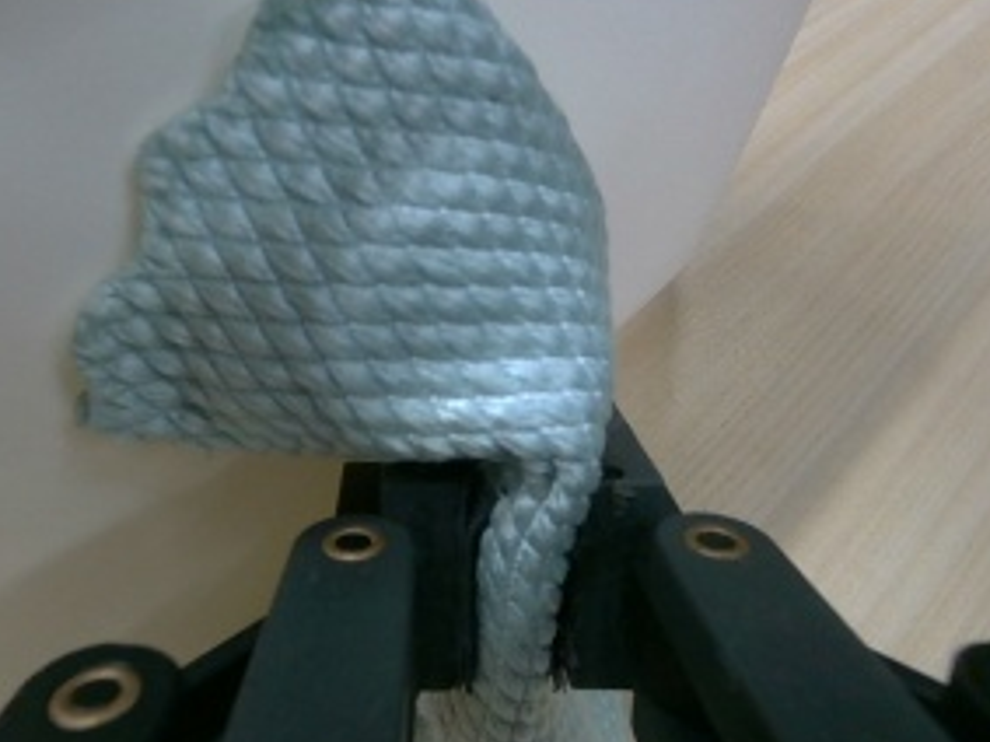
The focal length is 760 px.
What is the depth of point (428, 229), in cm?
7.4
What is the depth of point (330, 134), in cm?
6.8
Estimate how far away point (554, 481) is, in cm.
8.0
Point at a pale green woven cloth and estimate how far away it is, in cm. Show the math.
Pixel: (351, 309)
Edge pixels: (90, 384), (607, 361)
Apparent size = √((607 − 90)² + (384 − 361)²) = 518 px
Physical size ≈ 5.4 cm
Distance = focal length × physical size / apparent size = 760 × 5.4 / 518 = 7.9 cm
